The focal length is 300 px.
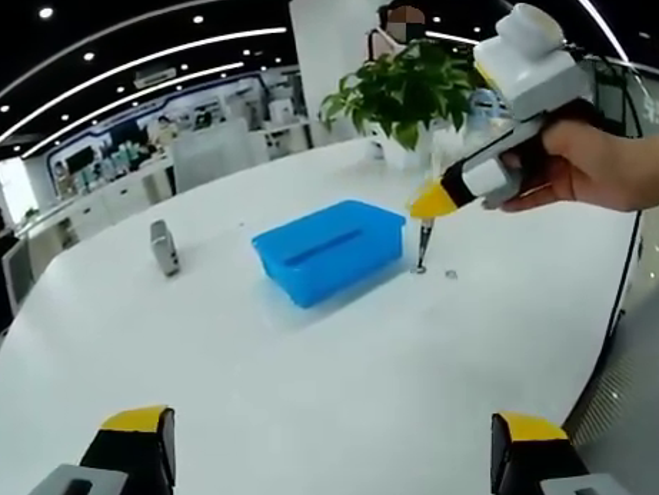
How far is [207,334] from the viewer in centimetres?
31.8

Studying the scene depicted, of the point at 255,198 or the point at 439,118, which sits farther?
the point at 255,198

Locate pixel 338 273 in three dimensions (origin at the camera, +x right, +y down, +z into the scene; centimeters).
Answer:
(1.0, 3.0, 34.0)

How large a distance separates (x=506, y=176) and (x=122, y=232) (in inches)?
37.34

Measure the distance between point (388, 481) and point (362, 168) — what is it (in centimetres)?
76.2

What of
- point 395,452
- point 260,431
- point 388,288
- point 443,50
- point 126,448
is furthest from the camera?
point 443,50

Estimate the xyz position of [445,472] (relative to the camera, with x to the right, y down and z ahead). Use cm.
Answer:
(7.7, 14.9, 14.9)

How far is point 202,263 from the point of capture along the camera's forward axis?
0.47 m

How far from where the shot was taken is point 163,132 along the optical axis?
4048 millimetres

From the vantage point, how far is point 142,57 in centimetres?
303.5

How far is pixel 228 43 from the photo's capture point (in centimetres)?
380.5

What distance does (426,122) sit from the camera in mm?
647

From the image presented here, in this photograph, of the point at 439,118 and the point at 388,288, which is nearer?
the point at 388,288

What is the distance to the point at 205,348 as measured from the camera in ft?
0.97

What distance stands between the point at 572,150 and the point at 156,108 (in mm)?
5230

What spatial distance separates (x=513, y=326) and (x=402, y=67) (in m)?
0.61

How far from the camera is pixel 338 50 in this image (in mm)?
2557

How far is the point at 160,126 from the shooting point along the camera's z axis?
4005 mm

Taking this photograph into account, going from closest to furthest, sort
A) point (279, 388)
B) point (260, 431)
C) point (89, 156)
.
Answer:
point (260, 431)
point (279, 388)
point (89, 156)

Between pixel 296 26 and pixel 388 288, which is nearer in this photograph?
pixel 388 288

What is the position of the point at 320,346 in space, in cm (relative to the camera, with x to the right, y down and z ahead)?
(-0.8, 9.5, 27.8)

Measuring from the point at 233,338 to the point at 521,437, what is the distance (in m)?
0.29

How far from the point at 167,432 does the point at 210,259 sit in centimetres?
43.2
